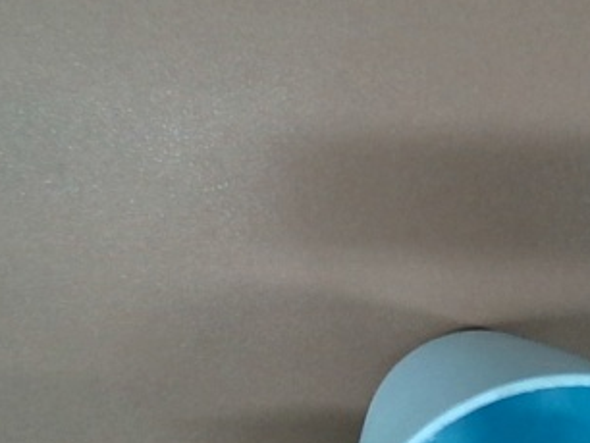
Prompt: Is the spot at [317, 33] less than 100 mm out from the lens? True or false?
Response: false

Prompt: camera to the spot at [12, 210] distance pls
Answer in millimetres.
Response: 206 mm

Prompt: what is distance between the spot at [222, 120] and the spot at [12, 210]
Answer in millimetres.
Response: 60 mm

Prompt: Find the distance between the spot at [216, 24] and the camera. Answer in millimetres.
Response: 196 mm

